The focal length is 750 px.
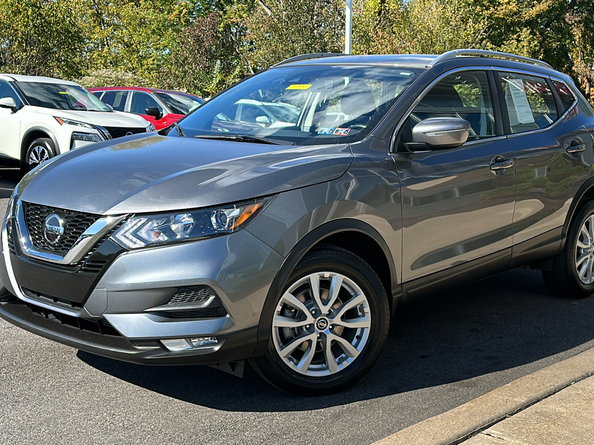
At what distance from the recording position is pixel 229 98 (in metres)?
5.12

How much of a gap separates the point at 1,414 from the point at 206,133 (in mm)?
1995

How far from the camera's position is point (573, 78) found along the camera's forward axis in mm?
43289

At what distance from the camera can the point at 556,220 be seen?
5.47 meters

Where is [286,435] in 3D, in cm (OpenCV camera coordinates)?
(-5, 97, 338)

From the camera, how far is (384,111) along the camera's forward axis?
14.1 ft

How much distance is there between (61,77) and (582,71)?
32.1m

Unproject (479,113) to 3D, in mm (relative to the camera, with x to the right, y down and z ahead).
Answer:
(1219, -727, 4955)

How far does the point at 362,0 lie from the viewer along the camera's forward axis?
97.2ft

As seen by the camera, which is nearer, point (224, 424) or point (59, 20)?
point (224, 424)

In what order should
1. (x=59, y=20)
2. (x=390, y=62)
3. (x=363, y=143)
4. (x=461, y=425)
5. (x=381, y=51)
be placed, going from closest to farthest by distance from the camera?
(x=461, y=425) → (x=363, y=143) → (x=390, y=62) → (x=381, y=51) → (x=59, y=20)

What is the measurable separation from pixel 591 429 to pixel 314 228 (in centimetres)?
156

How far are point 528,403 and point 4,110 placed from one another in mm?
11074

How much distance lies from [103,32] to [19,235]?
53.6 meters

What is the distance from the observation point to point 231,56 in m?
37.1

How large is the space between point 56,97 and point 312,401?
1036 cm

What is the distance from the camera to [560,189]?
214 inches

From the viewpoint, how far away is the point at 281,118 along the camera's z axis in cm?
453

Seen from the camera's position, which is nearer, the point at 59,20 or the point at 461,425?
the point at 461,425

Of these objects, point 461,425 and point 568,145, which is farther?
point 568,145

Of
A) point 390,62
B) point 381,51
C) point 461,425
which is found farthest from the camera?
point 381,51

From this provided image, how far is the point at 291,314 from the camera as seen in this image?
3704 mm

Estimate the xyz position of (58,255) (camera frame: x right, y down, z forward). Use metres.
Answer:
(-1.12, 0.15, 3.51)
